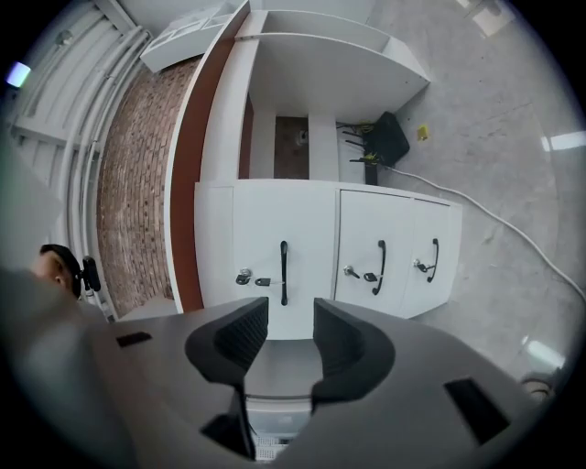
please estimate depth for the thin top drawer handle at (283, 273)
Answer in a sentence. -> The distance from the camera to the thin top drawer handle at (283, 273) is 0.218 m.
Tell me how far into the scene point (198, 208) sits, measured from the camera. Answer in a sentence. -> Point (198, 208) is at a depth of 0.221 m.
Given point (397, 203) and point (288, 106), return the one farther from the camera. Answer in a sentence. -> Of point (397, 203) and point (288, 106), the more remote from the camera is point (288, 106).
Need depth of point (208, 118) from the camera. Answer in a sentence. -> Point (208, 118) is at a depth of 0.215 m.
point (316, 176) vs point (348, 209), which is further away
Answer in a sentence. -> Looking at point (316, 176) and point (348, 209), the one further back is point (316, 176).
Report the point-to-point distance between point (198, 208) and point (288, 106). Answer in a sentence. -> The direct distance between point (198, 208) and point (288, 106) works out to 0.682 m.
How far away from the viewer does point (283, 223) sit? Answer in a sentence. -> Point (283, 223) appears at a camera distance of 0.229 m.
